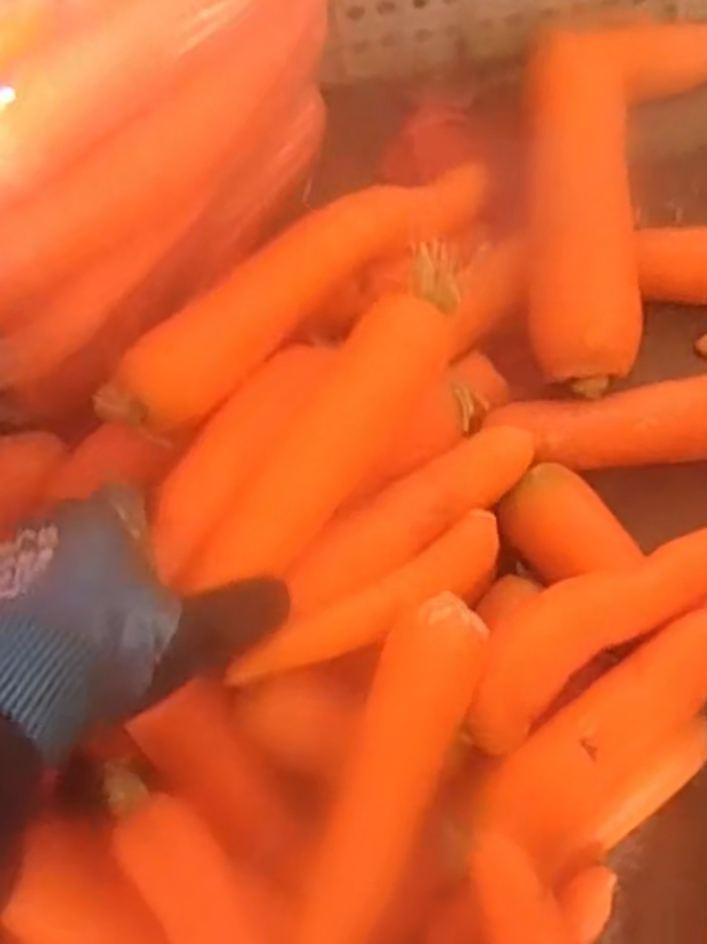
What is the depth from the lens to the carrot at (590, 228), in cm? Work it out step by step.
Opposite edges: (580, 29), (587, 386)
Real span parallel to the image plane ≈ 20.2 cm
Span in the image = √((587 - 580)² + (386 - 29)²) = 357 px
Focal length ≈ 940 px
Depth = focal length · real span / span in the image = 940 · 20.2 / 357 = 53.2 cm
